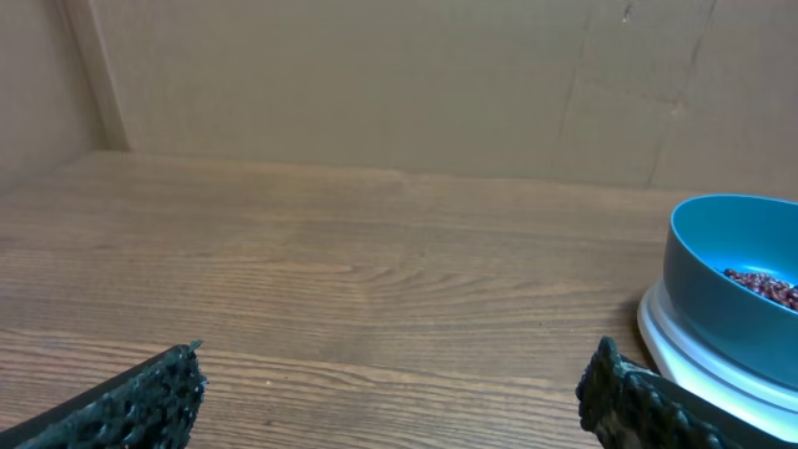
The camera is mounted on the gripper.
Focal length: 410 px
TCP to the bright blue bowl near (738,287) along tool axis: 120 millimetres.
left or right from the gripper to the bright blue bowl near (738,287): Right.
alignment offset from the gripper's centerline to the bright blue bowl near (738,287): 194 millimetres to the right, 60 millimetres down.
